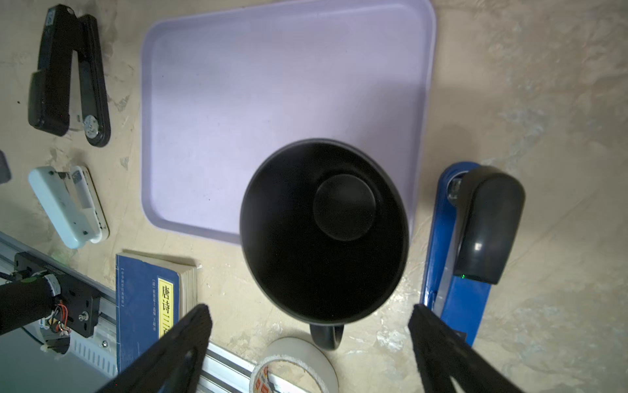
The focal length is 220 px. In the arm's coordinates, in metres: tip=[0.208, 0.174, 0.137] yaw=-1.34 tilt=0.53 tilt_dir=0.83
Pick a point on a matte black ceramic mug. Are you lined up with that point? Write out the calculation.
Matte black ceramic mug: pixel (323, 221)
Going straight down, the gripper lands at: (347, 248)
Error right in the image ≈ -0.023 m
Error up in the image ≈ 0.021 m
Image right, in the arm's axes = (cos(yaw), sin(yaw)) = (cos(-1.34), sin(-1.34)) = (0.229, -0.973)
Image up, in the arm's axes = (-sin(yaw), cos(yaw)) = (0.973, 0.229)
Move = error right · image right + error up · image up = -0.023 · (0.229, -0.973) + 0.021 · (0.973, 0.229) = (0.015, 0.027) m
New position = tip + move = (0.208, 0.174) + (0.015, 0.027) = (0.223, 0.201) m
Length of the move = √(0.015² + 0.027²) = 0.031 m
Lined up (within 0.02 m)? 0.031 ≥ 0.02, so no
